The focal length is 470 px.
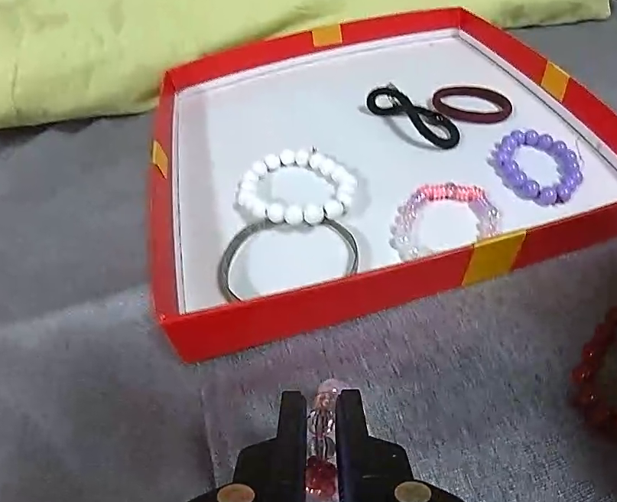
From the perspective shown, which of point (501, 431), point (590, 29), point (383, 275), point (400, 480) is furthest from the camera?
point (590, 29)

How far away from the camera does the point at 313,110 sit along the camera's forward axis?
31.2 centimetres

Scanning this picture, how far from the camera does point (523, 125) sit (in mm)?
273

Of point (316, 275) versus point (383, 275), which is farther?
point (316, 275)

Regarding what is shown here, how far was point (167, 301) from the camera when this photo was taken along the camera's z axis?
192mm

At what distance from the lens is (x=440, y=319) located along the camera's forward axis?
0.619 feet

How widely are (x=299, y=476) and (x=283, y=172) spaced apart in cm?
20.1

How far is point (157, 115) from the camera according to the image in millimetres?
294

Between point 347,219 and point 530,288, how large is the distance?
0.309 feet

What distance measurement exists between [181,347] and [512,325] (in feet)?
0.449

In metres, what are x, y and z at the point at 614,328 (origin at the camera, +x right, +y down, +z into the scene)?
(0.131, 0.031, 0.169)

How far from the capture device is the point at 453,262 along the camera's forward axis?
0.593 ft

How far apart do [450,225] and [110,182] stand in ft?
0.734

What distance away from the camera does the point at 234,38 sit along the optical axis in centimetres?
36.1

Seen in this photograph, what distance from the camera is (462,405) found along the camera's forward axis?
161 millimetres

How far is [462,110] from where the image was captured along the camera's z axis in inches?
10.92

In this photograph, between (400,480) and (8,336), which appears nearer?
(400,480)

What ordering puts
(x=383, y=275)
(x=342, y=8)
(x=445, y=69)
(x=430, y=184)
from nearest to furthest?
(x=383, y=275)
(x=430, y=184)
(x=445, y=69)
(x=342, y=8)

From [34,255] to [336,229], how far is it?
191 mm

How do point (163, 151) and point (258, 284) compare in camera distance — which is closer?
point (258, 284)

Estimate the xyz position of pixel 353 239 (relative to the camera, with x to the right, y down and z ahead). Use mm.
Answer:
(21, -5, 215)

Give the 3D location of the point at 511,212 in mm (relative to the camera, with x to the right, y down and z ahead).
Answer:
(102, -21, 222)

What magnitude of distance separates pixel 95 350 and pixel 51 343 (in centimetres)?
2.9
